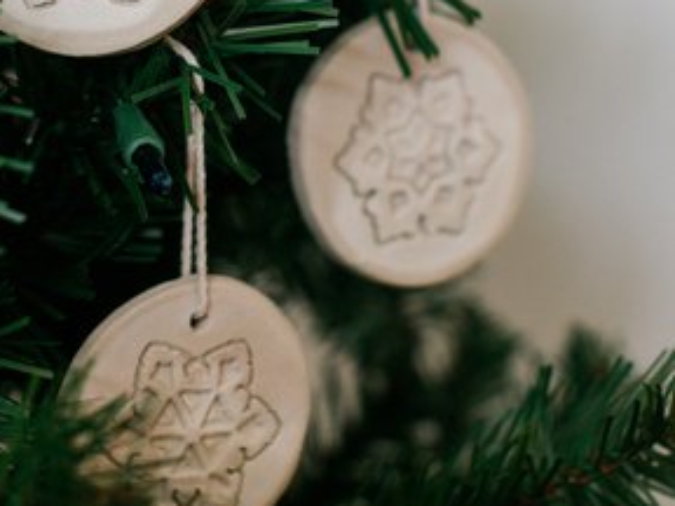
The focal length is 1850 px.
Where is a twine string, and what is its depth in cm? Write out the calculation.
Location: (195, 193)
Opposite edges: (188, 48), (198, 322)
Size in pixels = √((198 - 188)² + (322 - 48)²) = 274 px
Physical size ≈ 6.5 cm
Depth = focal length × physical size / size in pixels = 1850 × 6.5 / 274 = 43.9 cm
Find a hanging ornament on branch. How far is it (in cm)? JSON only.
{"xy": [200, 390], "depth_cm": 42.8}
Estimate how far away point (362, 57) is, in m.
0.506
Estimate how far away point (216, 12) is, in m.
0.425
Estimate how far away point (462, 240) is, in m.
0.510
